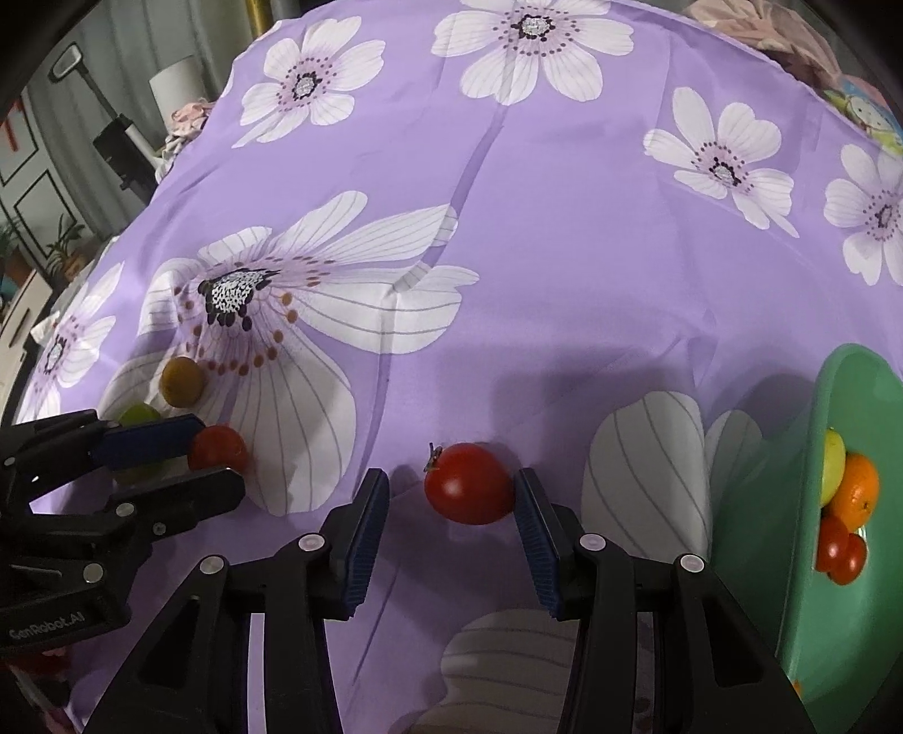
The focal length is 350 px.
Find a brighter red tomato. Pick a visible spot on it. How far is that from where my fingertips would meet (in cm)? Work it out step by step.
Where the fingertips would meet: at (452, 483), depth ≈ 12.9 cm
Brighter red tomato: at (468, 488), depth ≈ 10.6 cm
Ahead = object depth − fingertip depth = 10.6 − 12.9 = -2.3 cm
Right of the fingertips ≈ 0.5 cm
Down from the fingertips ≈ -0.5 cm
Distance = √(ahead² + right² + down²) = √((-2.3)² + 0.5² + (-0.5)²) = 2.4 cm
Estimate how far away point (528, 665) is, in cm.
8.7
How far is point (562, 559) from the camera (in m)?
0.071
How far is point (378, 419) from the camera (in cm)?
14.2
